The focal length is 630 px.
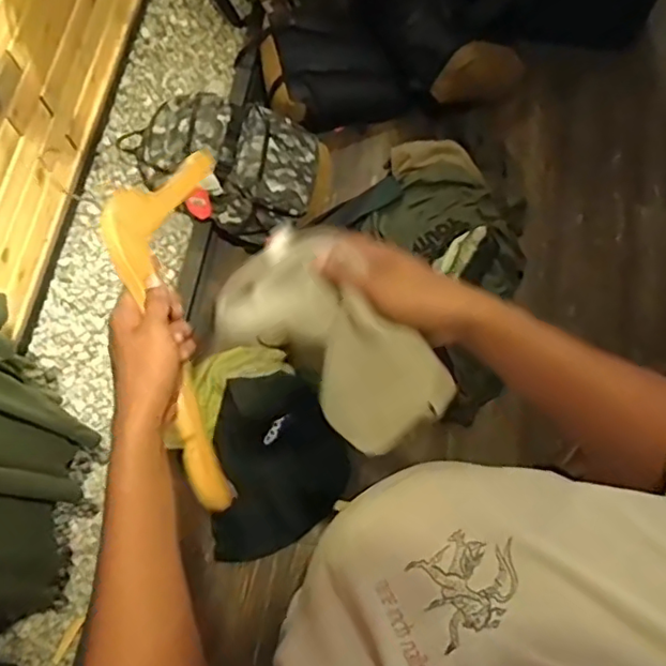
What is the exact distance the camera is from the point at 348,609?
394mm

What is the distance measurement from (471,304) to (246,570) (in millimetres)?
1186

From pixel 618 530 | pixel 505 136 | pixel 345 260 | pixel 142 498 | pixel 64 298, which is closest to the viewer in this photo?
pixel 618 530

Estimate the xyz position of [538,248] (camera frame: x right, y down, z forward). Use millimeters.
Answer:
(560, -230, 1710)

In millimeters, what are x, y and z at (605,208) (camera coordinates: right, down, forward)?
(767, -351, 1761)

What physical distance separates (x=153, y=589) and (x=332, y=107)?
5.551 feet

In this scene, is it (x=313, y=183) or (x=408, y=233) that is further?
(x=313, y=183)

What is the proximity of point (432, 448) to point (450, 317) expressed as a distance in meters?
1.127

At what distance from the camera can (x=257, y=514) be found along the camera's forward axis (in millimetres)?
1431

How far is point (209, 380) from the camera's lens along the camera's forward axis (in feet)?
5.052

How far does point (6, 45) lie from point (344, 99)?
931 mm

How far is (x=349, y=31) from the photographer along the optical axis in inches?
70.35

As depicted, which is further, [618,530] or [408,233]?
[408,233]

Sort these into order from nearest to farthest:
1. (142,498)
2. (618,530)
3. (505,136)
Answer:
(618,530) < (142,498) < (505,136)

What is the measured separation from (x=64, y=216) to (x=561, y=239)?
130.6 cm

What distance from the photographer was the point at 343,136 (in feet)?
5.975

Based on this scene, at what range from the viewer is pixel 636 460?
48.4cm

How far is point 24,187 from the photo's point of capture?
1423 millimetres

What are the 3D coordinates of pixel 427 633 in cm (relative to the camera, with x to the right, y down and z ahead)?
(5.1, 16.0, 33.4)

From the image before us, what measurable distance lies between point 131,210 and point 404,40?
4.638 ft

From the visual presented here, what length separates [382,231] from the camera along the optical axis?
4.558 ft

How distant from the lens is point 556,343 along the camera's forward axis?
19.36 inches

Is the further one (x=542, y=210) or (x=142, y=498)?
(x=542, y=210)
